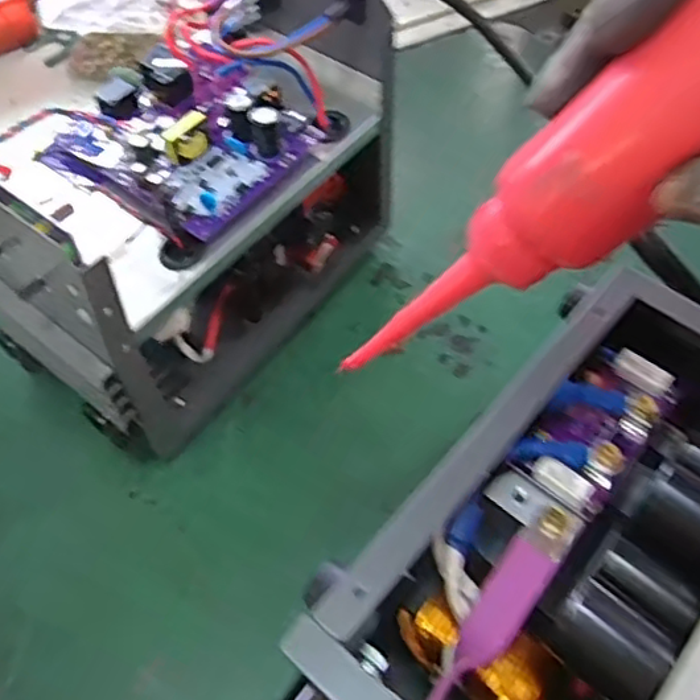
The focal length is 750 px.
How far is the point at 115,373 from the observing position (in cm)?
37.5

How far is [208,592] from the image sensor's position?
0.434 meters

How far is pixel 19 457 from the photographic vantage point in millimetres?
475

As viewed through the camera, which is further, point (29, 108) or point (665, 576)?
point (29, 108)

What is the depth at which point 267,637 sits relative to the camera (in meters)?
0.424

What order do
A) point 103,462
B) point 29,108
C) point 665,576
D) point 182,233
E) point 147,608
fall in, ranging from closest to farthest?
1. point 665,576
2. point 182,233
3. point 147,608
4. point 103,462
5. point 29,108

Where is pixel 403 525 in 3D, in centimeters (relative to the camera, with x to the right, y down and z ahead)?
(2.2, 7.0, 31.0)

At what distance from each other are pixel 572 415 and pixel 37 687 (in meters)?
0.305

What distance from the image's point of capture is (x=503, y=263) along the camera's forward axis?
0.748 feet

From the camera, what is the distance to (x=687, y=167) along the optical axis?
0.189 m

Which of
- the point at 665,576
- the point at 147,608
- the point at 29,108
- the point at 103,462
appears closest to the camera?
the point at 665,576

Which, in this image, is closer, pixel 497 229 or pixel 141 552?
pixel 497 229

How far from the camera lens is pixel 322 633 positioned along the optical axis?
276 millimetres

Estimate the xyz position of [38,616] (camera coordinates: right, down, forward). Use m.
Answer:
(-0.169, 0.143, 0.424)

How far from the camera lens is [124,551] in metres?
0.445

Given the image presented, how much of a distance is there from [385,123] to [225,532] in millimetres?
266

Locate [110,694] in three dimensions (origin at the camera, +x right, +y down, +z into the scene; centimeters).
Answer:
(-12.3, 17.5, 40.3)

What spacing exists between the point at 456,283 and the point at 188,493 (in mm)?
276

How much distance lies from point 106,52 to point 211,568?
46.5cm

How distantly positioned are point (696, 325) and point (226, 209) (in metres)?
0.239

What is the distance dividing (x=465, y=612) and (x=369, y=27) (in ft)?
1.027

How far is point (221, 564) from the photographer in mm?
443

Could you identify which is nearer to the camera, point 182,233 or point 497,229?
point 497,229
